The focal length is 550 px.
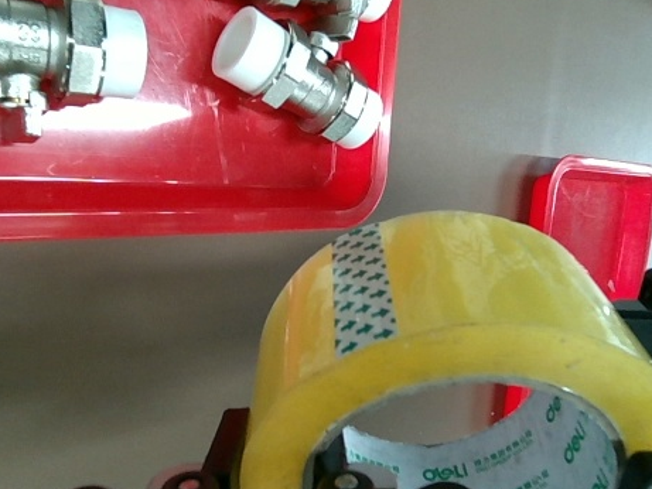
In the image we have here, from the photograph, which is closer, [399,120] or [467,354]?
[467,354]

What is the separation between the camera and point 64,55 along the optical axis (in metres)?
0.224

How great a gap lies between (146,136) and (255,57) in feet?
0.243

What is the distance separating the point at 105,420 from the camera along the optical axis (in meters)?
0.314

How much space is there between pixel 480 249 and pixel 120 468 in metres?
0.284

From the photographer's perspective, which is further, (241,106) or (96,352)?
(241,106)

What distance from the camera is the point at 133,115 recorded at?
293 mm

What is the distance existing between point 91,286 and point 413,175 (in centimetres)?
26.2

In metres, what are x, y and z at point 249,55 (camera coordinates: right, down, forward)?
(-0.040, -0.099, 0.285)

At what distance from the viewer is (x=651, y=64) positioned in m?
0.701

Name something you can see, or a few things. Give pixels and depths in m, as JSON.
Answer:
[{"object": "tape", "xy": [454, 298], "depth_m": 0.115}]

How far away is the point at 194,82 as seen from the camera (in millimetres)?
311

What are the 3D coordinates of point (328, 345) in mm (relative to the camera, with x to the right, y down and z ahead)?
(1, 22, 118)

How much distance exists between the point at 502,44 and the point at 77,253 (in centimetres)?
40.4

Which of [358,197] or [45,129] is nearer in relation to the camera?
[45,129]

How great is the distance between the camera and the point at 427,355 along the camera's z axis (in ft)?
0.365

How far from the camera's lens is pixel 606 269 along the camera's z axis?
71.5cm

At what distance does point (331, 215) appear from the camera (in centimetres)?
35.9
